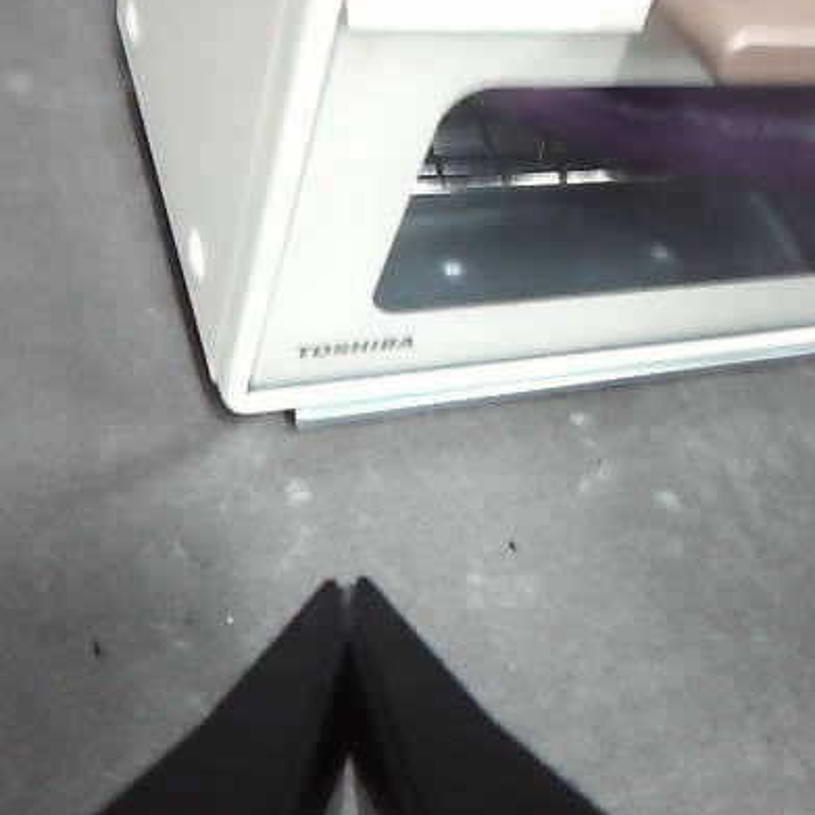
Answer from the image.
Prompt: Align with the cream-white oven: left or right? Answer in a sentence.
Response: In the photo, the cream-white oven is found to the right of the gripper.

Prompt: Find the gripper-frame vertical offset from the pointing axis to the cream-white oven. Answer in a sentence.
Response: Seen from the wrist camera, the cream-white oven sits off the gripper axis vertically, at 0.053 metres up.

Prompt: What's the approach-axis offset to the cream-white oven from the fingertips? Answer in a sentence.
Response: Counting only the direction the gripper points, the cream-white oven is ahead of the jaw tips by 0.155 metres.

